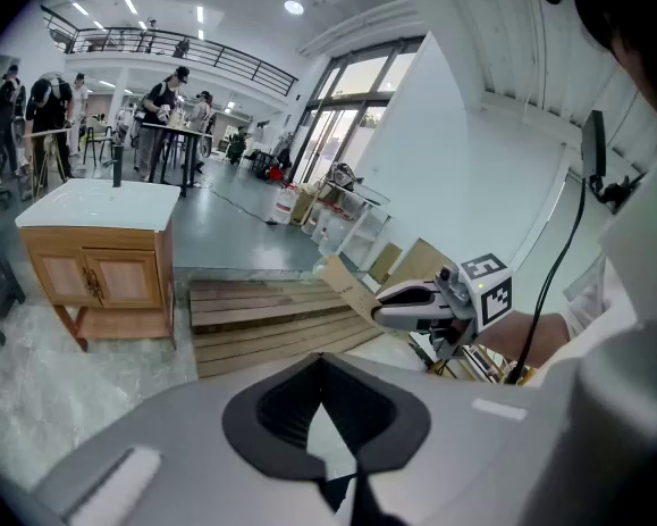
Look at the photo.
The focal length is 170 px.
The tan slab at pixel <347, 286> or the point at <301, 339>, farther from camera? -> Probably the point at <301, 339>.
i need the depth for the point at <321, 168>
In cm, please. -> The point at <321, 168> sits about 357.4 cm away.
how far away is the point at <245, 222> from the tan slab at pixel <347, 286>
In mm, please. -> roughly 1900 mm
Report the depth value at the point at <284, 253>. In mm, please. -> Maybe 1609 mm.
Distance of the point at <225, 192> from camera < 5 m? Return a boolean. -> True
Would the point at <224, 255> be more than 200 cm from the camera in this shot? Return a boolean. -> False
